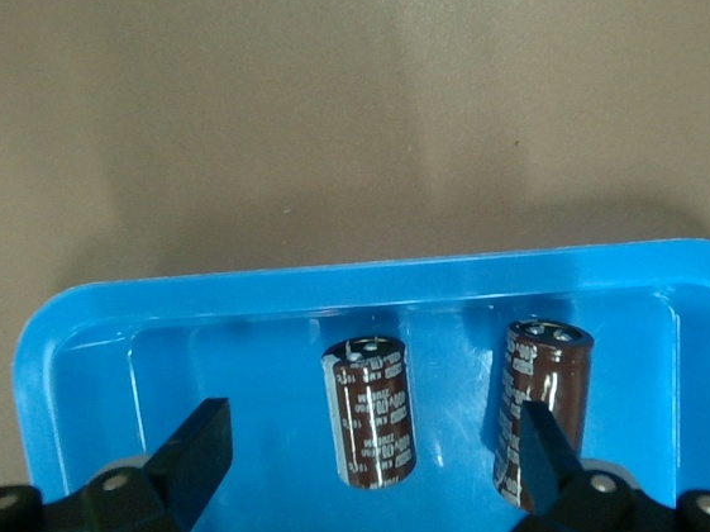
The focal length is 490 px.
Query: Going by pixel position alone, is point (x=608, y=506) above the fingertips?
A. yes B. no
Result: B
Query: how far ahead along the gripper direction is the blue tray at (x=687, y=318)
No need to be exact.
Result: 2 cm
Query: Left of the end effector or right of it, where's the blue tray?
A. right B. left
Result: A
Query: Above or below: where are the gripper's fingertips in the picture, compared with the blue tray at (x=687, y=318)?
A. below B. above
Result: A
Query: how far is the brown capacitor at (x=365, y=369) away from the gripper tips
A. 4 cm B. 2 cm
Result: B
